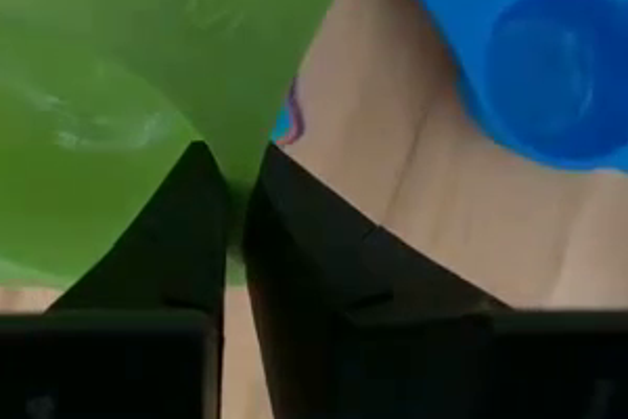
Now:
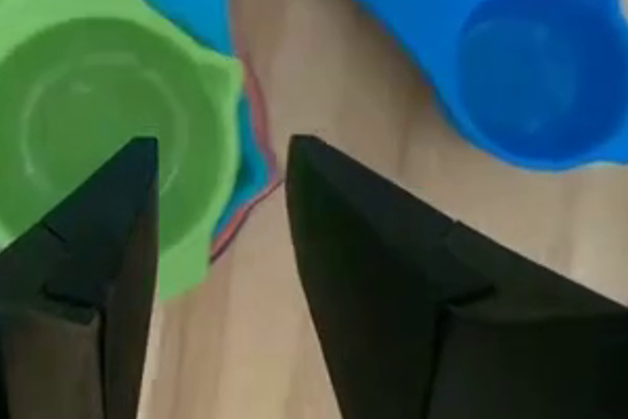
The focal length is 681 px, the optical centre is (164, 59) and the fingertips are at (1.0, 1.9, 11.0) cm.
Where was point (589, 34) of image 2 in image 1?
[617, 44]
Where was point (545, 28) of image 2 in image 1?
[576, 34]
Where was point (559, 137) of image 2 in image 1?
[574, 137]
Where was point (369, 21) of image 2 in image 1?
[407, 2]
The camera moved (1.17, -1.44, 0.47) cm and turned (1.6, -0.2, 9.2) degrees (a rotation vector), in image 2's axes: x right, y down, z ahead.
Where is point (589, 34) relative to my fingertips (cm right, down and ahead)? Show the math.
Match in image 1: (617, 44)
Lens distortion: small
Corrected for the turn = (617, 44) rotated by (-1.6, 0.2, -9.2) degrees = (613, -10)
Disparity in y = -10 - 34 = -44 px
Pixels from centre = -10 - 59 = -69 px
Depth = (focal length · move down - pixels from centre · move ahead) / disparity = (681 · (-1.44) - (-69) · 0.47) / (-44) = (-980.64 - (-32.43)) / (-44) = -948.21 / (-44) = 21.6 cm
Right of the camera = (x - centre x) · depth / focal length = (589 - 164) · 21.6 / 681 = 13.5 cm
Down from the camera = (y - centre y) · depth / focal length = (34 - 59) · 21.6 / 681 = -0.8 cm
Offset = (right, down, depth) - fingertips = (13.5, -0.8, 21.6) - (1.0, 1.9, 11.0) = (12.5, -2.7, 10.6) cm
Between the fingers? no
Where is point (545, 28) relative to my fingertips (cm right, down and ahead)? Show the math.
Match in image 1: (576, 34)
Lens distortion: small
Corrected for the turn = (576, 34) rotated by (-1.6, 0.2, -9.2) degrees = (571, -13)
Disparity in y = -13 - 28 = -41 px
Pixels from centre = -13 - 59 = -72 px
Depth = (focal length · move down - pixels from centre · move ahead) / disparity = (681 · (-1.44) - (-72) · 0.47) / (-41) = (-980.64 - (-33.84)) / (-41) = -946.8 / (-41) = 23.1 cm
Right of the camera = (x - centre x) · depth / focal length = (545 - 164) · 23.1 / 681 = 12.9 cm
Down from the camera = (y - centre y) · depth / focal length = (28 - 59) · 23.1 / 681 = -1.1 cm
Offset = (right, down, depth) - fingertips = (12.9, -1.1, 23.1) - (1.0, 1.9, 11.0) = (11.9, -3.0, 12.1) cm
Between the fingers? no
